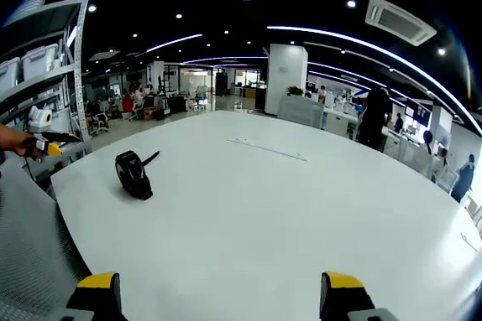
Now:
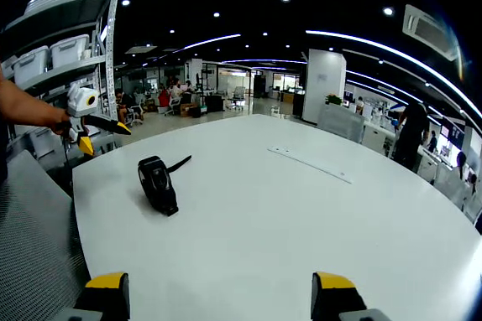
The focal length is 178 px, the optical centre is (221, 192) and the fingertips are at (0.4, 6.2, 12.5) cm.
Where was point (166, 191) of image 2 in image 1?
[142, 179]
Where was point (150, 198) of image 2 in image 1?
[127, 187]
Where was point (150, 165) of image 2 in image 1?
[127, 158]
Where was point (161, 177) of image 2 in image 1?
[137, 167]
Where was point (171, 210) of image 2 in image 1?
[147, 195]
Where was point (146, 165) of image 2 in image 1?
[123, 158]
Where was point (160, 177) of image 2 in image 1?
[136, 166]
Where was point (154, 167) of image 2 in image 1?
[130, 159]
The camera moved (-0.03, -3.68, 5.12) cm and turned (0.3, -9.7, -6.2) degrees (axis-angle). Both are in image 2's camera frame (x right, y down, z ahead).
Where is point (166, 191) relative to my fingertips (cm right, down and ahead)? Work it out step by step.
Match in image 1: (142, 179)
Lens distortion: too large to triangulate
Estimated depth ≈ 30.1 cm
Right of the camera ≈ -9.6 cm
Down from the camera ≈ -0.2 cm
Offset = (right, down, depth) − fingertips = (-9.6, -0.2, 30.1) − (0.4, 6.2, 12.5) = (-10.0, -6.4, 17.6) cm
Between the fingers? no
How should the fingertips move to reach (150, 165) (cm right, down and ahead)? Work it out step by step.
Match in image 1: (127, 158)
Lens distortion: too large to triangulate
Estimated depth ≈ 29.2 cm
Right of the camera ≈ -12.4 cm
Down from the camera ≈ -4.7 cm
Offset = (right, down, depth) − fingertips = (-12.4, -4.7, 29.2) − (0.4, 6.2, 12.5) = (-12.8, -10.9, 16.7) cm
Between the fingers? no
